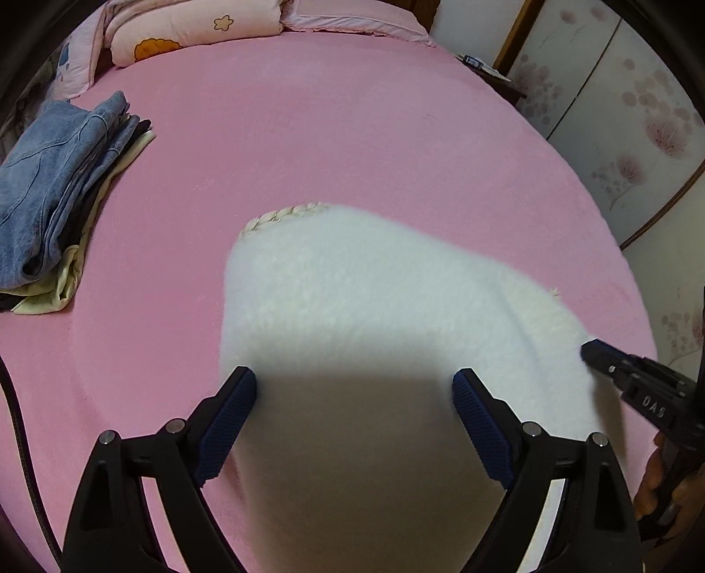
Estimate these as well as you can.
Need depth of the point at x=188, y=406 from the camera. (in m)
Roughly 0.140 m.
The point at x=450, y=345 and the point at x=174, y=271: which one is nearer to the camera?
The point at x=450, y=345.
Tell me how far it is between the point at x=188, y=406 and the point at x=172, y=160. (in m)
Roughly 0.259 m.
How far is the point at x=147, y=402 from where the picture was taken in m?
Roughly 0.133 m.
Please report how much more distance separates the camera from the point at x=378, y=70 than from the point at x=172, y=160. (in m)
Roughly 0.219 m.
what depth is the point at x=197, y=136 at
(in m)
Roughly 0.251 m.
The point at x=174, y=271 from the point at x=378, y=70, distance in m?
Roughly 0.591 m.
